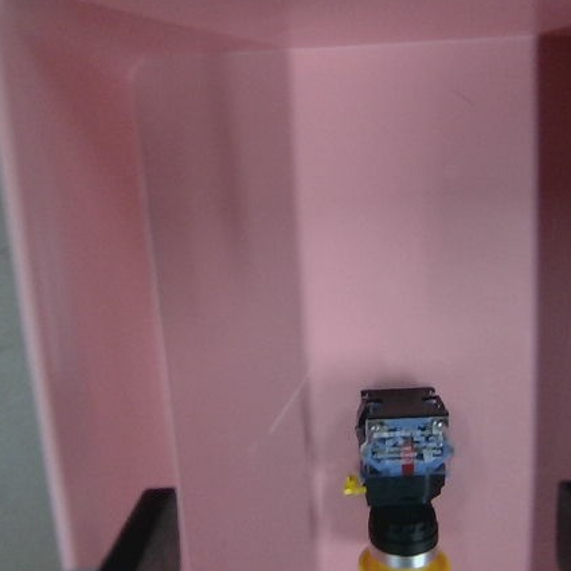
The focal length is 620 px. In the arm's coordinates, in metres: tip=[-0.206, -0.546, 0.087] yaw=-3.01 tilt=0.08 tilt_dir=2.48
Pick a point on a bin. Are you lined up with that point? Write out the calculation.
Bin: at (304, 182)
Spot straight below the gripper: (353, 458)
Offset right in the image ~ -0.010 m
Offset up in the image ~ 0.080 m
Image right, in the arm's axes = (cos(yaw), sin(yaw)) = (cos(-3.01), sin(-3.01)) = (-0.991, -0.131)
Image up, in the arm's axes = (-sin(yaw), cos(yaw)) = (0.131, -0.991)
Move = offset right * image right + offset up * image up = -0.010 * (-0.991, -0.131) + 0.080 * (0.131, -0.991) = (0.020, -0.078) m
Target = tip + move = (-0.206, -0.546) + (0.020, -0.078) = (-0.186, -0.624) m
Distance to move = sqrt(0.020**2 + (-0.078)**2) = 0.081 m
Lined up (within 0.02 m)? 0.081 >= 0.02, so no
